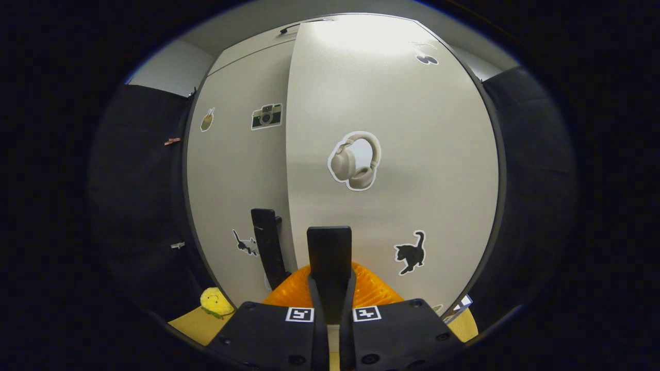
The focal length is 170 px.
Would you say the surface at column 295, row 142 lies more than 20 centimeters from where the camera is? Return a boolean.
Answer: false
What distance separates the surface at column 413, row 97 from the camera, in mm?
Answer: 115 millimeters
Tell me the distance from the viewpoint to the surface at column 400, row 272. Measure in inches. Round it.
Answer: 5 inches
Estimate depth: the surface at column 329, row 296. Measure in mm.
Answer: 80 millimeters
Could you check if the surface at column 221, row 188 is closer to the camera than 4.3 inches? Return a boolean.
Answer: false
